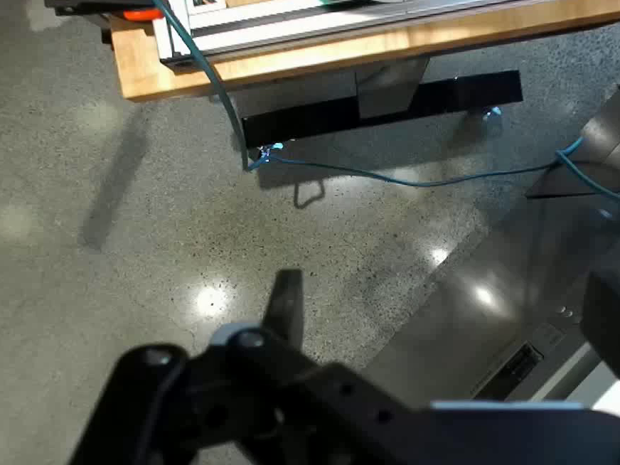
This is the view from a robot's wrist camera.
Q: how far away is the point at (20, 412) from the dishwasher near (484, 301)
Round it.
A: 128 centimetres
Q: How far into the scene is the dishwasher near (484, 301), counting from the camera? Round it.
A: 85 centimetres
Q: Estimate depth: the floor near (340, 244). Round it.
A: 130 centimetres
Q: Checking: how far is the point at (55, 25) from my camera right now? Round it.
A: 139 centimetres
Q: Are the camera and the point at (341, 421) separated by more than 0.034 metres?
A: yes
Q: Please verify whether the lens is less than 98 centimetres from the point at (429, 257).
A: no
